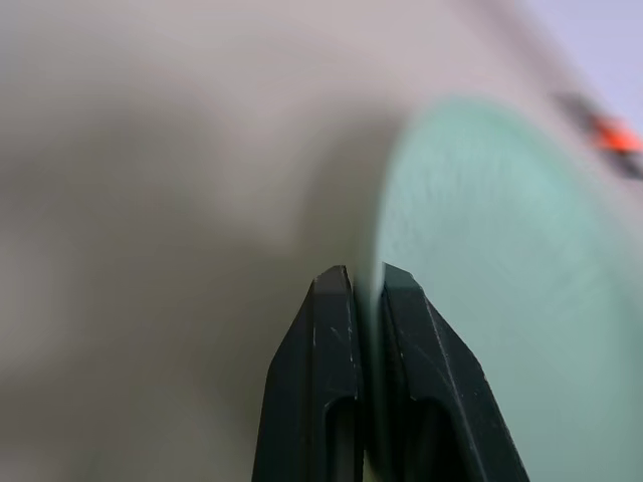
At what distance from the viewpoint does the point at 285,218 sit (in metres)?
0.119

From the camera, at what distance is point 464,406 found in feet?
0.196

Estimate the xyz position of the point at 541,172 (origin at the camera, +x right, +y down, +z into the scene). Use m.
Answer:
(0.104, -0.034, 0.187)

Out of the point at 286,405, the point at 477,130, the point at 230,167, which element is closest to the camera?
the point at 286,405

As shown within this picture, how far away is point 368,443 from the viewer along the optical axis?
6.8 cm

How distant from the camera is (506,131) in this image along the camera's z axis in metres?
0.177

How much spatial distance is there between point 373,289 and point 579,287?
6.33 inches

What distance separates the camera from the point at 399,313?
7.1 centimetres

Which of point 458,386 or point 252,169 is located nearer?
point 458,386

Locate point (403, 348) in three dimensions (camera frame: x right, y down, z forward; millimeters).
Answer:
(13, 17, 65)

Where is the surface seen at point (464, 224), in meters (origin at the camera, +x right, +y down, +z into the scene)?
(0.054, -0.007, 0.150)

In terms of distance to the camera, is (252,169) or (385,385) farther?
(252,169)

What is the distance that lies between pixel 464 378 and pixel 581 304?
0.160m

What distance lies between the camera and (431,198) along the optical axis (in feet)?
0.457

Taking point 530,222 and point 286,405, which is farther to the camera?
point 530,222

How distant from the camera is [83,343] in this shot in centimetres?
7.9

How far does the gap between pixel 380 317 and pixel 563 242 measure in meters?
0.159

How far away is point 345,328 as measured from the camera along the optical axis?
69 millimetres

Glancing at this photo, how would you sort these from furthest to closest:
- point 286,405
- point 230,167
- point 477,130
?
point 477,130 > point 230,167 > point 286,405

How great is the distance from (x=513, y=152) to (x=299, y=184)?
107 millimetres

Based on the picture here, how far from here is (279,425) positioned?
5.8 centimetres

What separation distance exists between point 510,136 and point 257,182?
124mm
